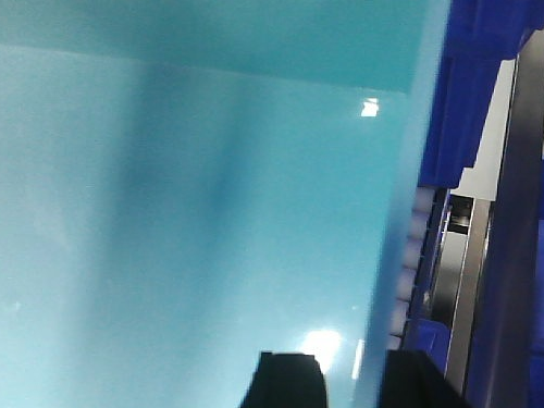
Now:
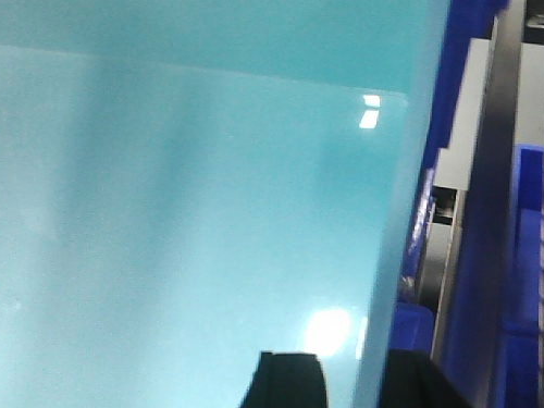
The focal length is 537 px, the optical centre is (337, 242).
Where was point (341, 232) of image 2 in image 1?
[341, 227]
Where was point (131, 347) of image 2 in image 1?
[131, 342]
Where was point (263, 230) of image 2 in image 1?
[264, 224]
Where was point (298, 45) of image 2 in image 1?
[299, 39]
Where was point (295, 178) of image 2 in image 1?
[296, 173]
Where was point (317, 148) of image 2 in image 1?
[317, 143]
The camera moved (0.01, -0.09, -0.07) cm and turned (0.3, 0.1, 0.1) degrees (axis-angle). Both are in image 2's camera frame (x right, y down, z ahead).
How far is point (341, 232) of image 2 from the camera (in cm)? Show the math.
Same point in image 1: (341, 227)
Lens distortion: small
Corrected for the turn = (341, 227) rotated by (-0.3, -0.1, -0.1) degrees = (340, 230)
Parallax in y = 230 - 232 = -2 px, too small to triangulate
Depth ≈ 20.6 cm
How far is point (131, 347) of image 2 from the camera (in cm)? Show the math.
Same point in image 1: (131, 342)
Lens distortion: small
Corrected for the turn = (131, 342) rotated by (-0.3, -0.1, -0.1) degrees = (130, 345)
Parallax in y = 345 - 347 = -2 px, too small to triangulate
Depth ≈ 20.4 cm
